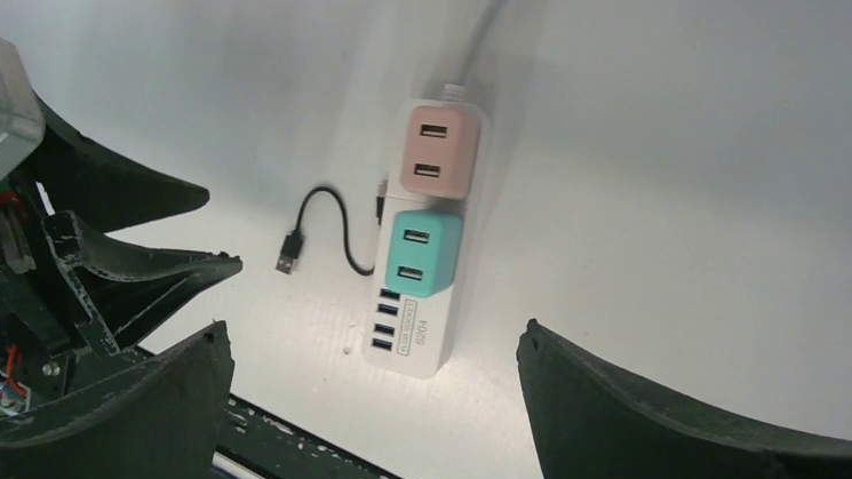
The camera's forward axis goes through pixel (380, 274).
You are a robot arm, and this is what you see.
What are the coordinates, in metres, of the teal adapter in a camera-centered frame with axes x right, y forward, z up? [0.021, 0.232, 0.014]
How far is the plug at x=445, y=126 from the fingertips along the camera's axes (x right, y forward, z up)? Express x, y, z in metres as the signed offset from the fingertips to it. [0.031, 0.073, 0.084]
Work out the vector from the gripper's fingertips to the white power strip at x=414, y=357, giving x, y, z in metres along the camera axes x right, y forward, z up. [0.022, 0.140, -0.032]
